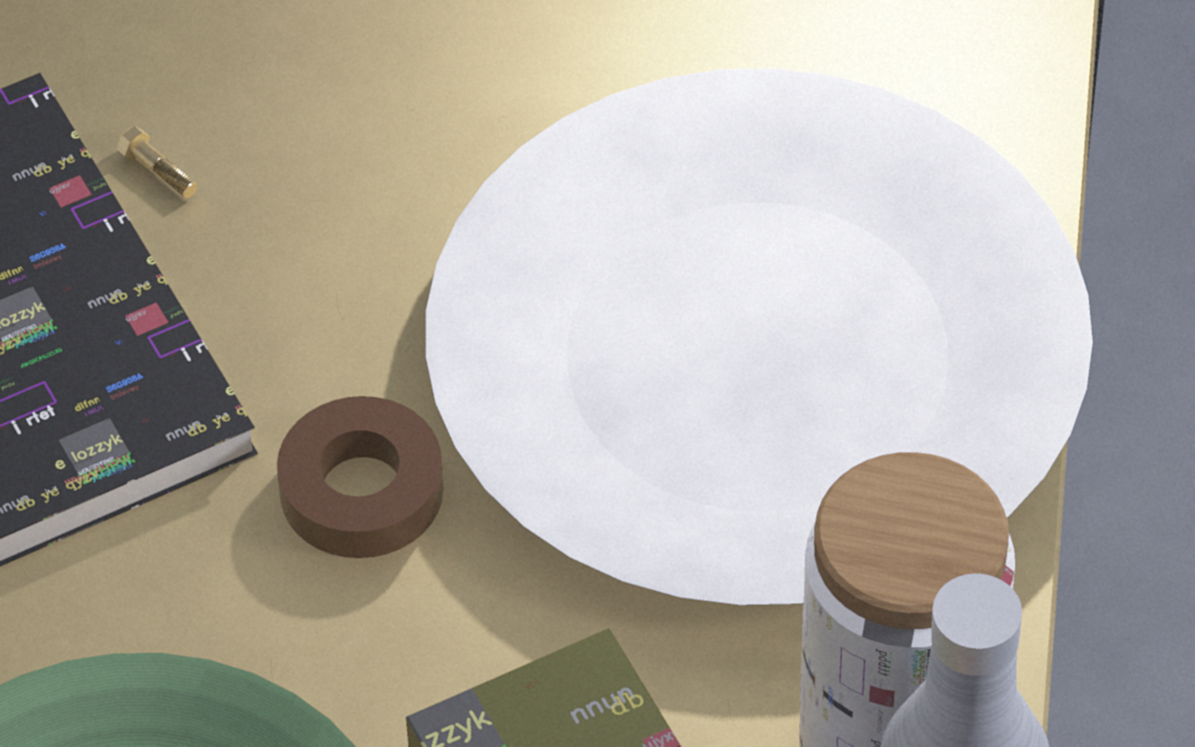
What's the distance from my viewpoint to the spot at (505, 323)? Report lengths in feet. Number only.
6.6
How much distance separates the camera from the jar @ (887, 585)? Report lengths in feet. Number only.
5.7
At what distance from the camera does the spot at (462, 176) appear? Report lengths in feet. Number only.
6.8
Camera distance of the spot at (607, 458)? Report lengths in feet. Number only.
6.5
